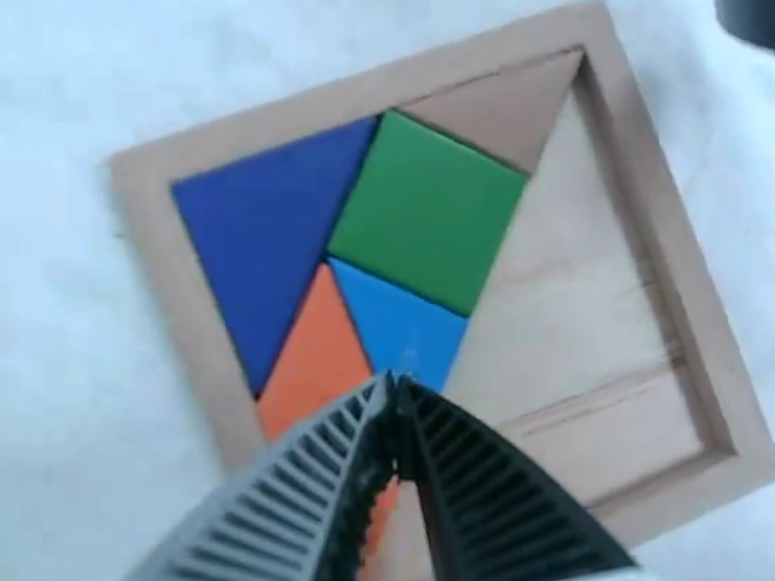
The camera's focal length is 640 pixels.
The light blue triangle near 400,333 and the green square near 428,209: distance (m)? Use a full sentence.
Taking depth into account, the light blue triangle near 400,333 and the green square are 0.029 m apart.
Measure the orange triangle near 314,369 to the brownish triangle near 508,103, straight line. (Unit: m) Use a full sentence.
Measured point to point, the orange triangle near 314,369 and the brownish triangle near 508,103 are 0.077 m apart.
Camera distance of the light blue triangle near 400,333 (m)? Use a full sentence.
The light blue triangle near 400,333 appears at a camera distance of 0.146 m.
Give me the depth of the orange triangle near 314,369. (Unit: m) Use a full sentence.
Judging by eye, the orange triangle near 314,369 is 0.143 m from the camera.
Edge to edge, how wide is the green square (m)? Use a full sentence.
A gripper closing on the green square needs an opening of about 0.036 m.
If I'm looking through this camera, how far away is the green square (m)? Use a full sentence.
The range from the camera to the green square is 0.149 m.
